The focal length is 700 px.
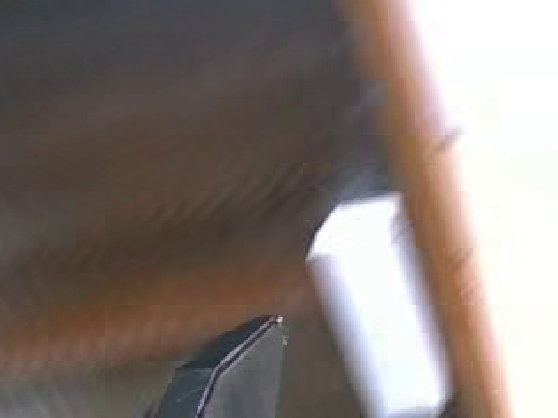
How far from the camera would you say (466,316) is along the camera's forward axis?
20.0 centimetres

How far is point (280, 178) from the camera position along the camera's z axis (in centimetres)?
20.7

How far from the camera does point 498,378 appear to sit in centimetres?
21.0

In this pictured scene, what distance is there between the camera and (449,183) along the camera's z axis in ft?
0.634

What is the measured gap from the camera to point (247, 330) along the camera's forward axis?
0.332ft

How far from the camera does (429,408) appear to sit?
214mm

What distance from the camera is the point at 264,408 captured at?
9.9 cm
